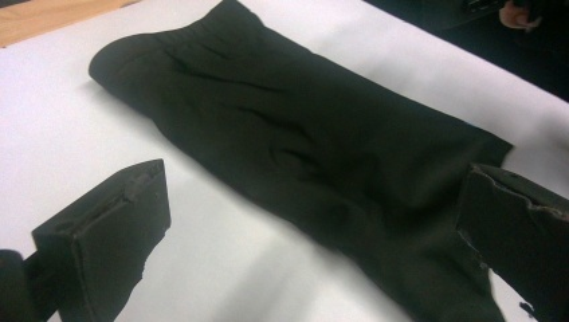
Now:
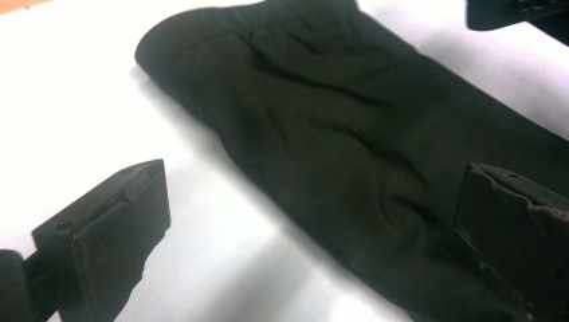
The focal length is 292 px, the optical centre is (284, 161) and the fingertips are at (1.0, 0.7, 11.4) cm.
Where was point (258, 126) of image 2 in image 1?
[180, 110]
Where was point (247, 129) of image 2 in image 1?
[173, 114]
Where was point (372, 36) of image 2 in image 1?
[274, 44]
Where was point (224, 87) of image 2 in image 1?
[154, 86]
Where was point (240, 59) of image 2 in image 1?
[165, 66]
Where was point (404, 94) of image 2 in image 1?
[298, 83]
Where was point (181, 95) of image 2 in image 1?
[124, 94]
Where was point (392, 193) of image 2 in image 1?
[282, 147]
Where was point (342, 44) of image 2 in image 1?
[249, 51]
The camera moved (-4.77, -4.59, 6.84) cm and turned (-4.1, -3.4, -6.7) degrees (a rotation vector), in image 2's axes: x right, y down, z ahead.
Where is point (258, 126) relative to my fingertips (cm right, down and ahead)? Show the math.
Match in image 1: (180, 110)
Lens distortion: small
With the camera's turn undone = (180, 110) rotated by (4.1, 3.4, 6.7) degrees = (205, 79)
Parallax in x = 205 - 258 = -53 px
Pixels from centre = 205 - 284 = -79 px
Depth = (focal length · move right - pixels from centre · move ahead) / parallax = (292 · (-4.77) - (-79) · 6.84) / (-53) = (-1392.84 - (-540.36)) / (-53) = -852.48 / (-53) = 16.1 cm
Right of the camera = (x - centre x) · depth / focal length = (258 - 284) · 16.1 / 292 = -1.4 cm
Down from the camera = (y - centre y) · depth / focal length = (126 - 161) · 16.1 / 292 = -1.9 cm
From the fingertips = (right, down, depth) - fingertips = (-1.4, -1.9, 16.1) - (1.0, 0.7, 11.4) = (-2.4, -2.6, 4.7) cm
Would closing now pinch that exact spot? no
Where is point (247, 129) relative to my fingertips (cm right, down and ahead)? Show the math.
Match in image 1: (173, 114)
Lens distortion: small
With the camera's turn undone = (173, 114) rotated by (4.1, 3.4, 6.7) degrees = (198, 82)
Parallax in x = 198 - 247 = -49 px
Pixels from centre = 198 - 284 = -86 px
Depth = (focal length · move right - pixels from centre · move ahead) / parallax = (292 · (-4.77) - (-86) · 6.84) / (-49) = (-1392.84 - (-588.24)) / (-49) = -804.6 / (-49) = 16.4 cm
Right of the camera = (x - centre x) · depth / focal length = (247 - 284) · 16.4 / 292 = -2.1 cm
Down from the camera = (y - centre y) · depth / focal length = (129 - 161) · 16.4 / 292 = -1.8 cm
From the fingertips = (right, down, depth) - fingertips = (-2.1, -1.8, 16.4) - (1.0, 0.7, 11.4) = (-3.1, -2.5, 5.0) cm
Would closing now pinch that exact spot? no
